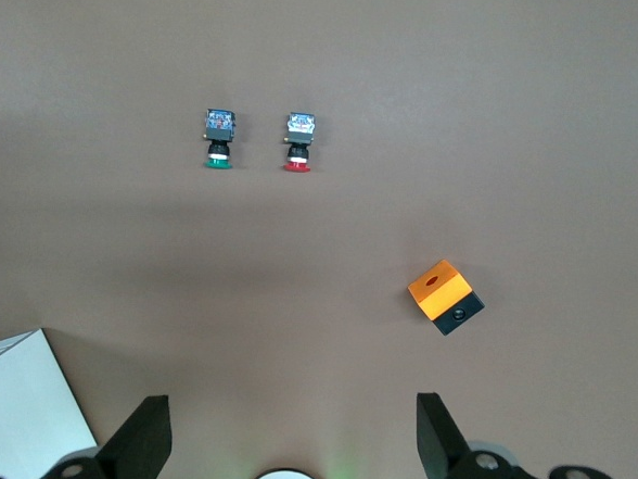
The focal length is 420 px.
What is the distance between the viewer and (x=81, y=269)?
0.65 m

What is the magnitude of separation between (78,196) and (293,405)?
47.6 cm

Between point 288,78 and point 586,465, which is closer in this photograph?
point 288,78

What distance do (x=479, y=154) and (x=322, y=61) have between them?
26.1 cm

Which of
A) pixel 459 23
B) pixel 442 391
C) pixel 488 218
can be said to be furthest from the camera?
pixel 442 391

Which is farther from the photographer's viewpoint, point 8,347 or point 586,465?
point 586,465

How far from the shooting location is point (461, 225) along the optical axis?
636 millimetres

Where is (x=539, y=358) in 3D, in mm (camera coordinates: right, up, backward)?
(367, -199, -686)

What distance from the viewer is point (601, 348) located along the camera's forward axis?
681 millimetres

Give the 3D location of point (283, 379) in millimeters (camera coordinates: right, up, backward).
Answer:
(-59, -234, -695)

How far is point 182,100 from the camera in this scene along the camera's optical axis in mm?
596

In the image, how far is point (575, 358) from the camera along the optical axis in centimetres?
68.6

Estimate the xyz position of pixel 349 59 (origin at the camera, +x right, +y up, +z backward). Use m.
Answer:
(0.043, 0.250, -0.585)

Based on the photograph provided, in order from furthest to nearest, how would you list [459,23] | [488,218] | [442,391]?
1. [442,391]
2. [488,218]
3. [459,23]

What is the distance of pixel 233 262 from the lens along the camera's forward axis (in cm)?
65.0

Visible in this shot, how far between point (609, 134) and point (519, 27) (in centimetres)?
20.3

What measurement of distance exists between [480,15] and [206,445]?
79.9cm

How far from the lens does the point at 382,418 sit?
28.05 inches

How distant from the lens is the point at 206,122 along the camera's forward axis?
0.58m

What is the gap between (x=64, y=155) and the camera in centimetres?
61.3

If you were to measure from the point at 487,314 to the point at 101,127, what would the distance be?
65.1cm

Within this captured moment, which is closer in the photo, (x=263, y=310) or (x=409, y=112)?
(x=409, y=112)

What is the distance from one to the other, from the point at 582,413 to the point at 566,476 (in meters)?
0.77
